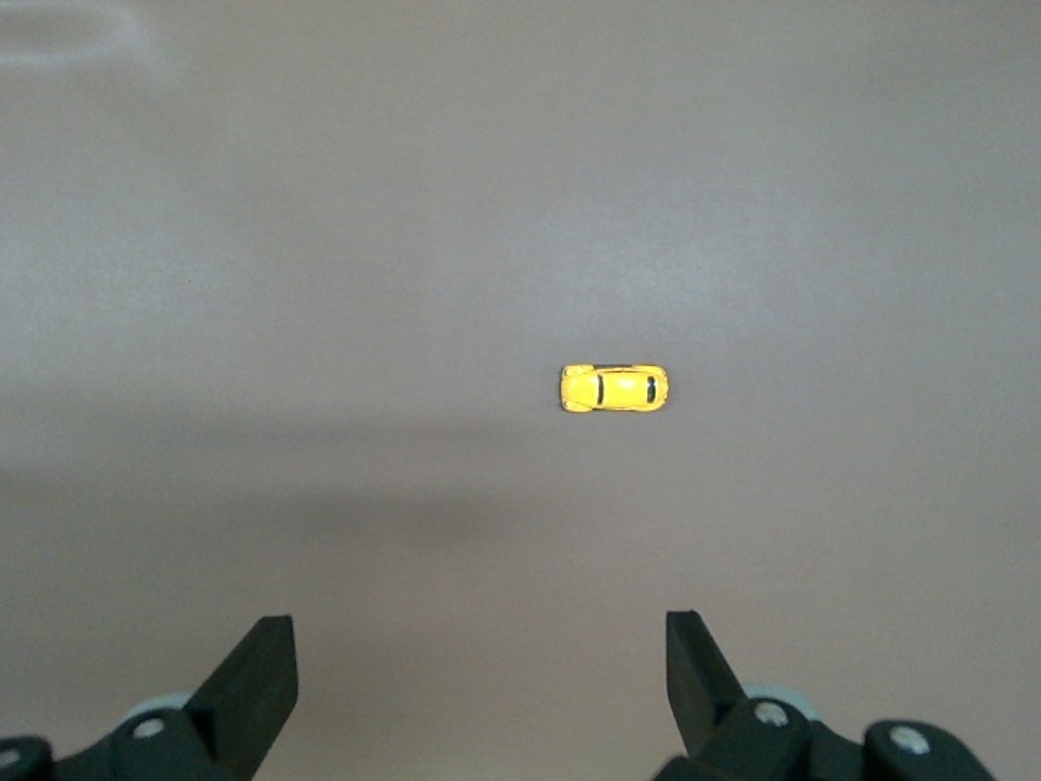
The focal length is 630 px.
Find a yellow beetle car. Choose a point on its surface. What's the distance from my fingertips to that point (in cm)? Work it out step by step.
Where the fingertips would meet: at (482, 622), depth ≈ 16.4 cm
Yellow beetle car: at (591, 386), depth ≈ 61.4 cm
Ahead = object depth − fingertip depth = 61.4 − 16.4 = 45.0 cm
Right of the fingertips ≈ 7.6 cm
Down from the fingertips ≈ -6.6 cm
Straight-line distance = √(ahead² + right² + down²) = √(45.0² + 7.6² + (-6.6)²) = 46.1 cm
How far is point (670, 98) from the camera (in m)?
0.625
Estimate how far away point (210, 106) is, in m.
0.650
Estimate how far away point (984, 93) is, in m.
0.609
